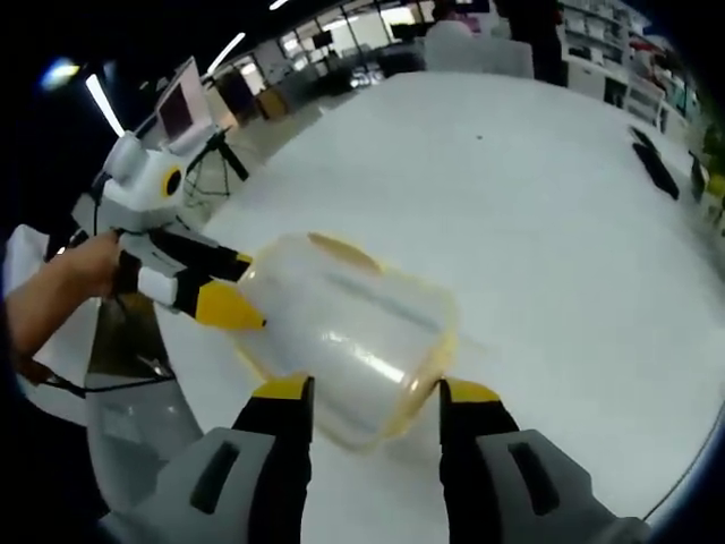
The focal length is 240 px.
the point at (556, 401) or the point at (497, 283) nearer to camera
The nearer one is the point at (556, 401).
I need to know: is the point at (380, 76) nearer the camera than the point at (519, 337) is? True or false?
false
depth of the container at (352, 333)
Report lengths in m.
The camera is 0.17 m from the container at (352, 333).
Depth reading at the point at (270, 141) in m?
Maybe 2.89 m.
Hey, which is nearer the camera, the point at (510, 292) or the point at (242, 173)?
The point at (510, 292) sits closer.
